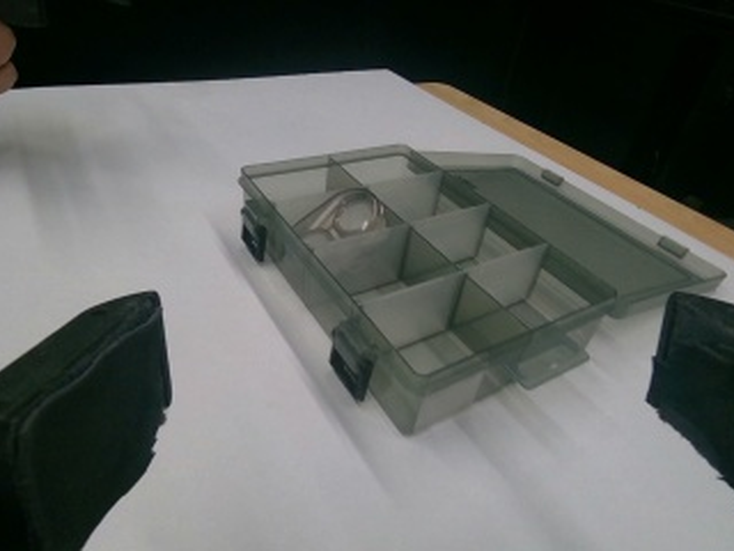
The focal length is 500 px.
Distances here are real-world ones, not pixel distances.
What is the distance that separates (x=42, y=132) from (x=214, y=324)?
0.285m

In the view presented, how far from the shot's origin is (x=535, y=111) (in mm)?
1509

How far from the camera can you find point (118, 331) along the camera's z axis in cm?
7.0

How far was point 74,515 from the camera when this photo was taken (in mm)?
61

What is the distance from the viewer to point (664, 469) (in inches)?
8.84

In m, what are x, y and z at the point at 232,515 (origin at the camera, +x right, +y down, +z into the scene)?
(-0.050, 0.089, 0.185)

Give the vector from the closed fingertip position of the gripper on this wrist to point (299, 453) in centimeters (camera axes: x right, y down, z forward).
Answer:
(-3.7, 6.8, 9.6)

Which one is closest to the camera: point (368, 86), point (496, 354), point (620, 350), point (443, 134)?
point (496, 354)

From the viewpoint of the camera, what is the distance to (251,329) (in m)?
0.262

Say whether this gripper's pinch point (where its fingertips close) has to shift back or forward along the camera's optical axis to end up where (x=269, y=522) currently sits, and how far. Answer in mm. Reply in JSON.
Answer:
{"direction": "forward", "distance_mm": 72}

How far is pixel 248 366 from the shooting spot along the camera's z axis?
242 millimetres

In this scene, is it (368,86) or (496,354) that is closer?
(496,354)

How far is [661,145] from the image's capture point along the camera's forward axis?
1344 millimetres

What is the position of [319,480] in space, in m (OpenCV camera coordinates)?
(-0.019, 0.083, 0.200)

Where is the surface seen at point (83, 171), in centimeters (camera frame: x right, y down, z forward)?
(-21.2, -7.8, 37.1)

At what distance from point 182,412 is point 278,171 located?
0.556ft

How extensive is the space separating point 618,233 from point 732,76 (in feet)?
3.670

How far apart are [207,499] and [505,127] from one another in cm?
54.5

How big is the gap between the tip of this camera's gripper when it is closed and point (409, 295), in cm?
12.6

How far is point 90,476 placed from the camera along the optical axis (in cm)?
6.4

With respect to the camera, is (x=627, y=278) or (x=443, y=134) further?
(x=443, y=134)

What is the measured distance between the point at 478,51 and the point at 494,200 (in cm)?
105.4

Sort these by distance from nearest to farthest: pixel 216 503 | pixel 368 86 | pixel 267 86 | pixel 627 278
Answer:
1. pixel 216 503
2. pixel 627 278
3. pixel 267 86
4. pixel 368 86

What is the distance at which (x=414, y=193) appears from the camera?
13.33 inches

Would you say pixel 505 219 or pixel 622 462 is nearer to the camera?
pixel 622 462

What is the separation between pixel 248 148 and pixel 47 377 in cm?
40.3

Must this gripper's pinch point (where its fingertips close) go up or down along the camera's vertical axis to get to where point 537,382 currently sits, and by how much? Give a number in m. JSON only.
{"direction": "down", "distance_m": 0.038}
